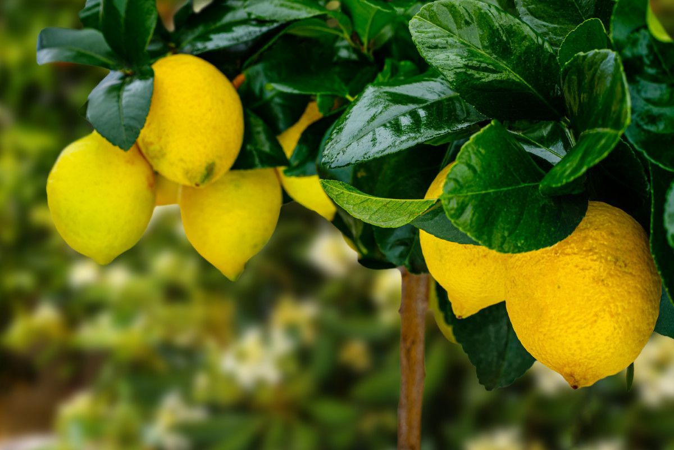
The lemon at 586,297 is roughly 7.4 cm across.
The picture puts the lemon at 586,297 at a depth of 47.2 cm.
